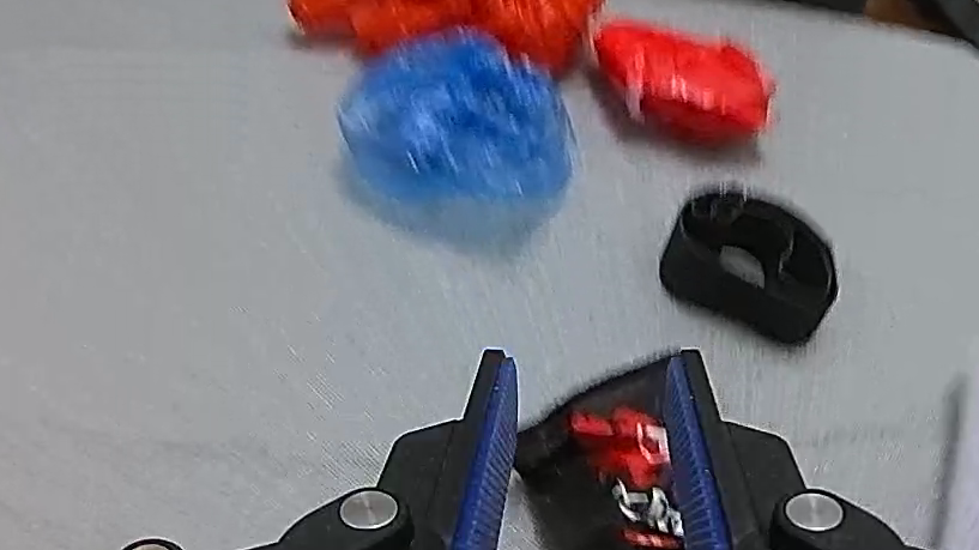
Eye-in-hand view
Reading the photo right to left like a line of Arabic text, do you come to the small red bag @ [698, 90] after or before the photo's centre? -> before
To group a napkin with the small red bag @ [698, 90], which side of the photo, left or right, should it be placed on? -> right
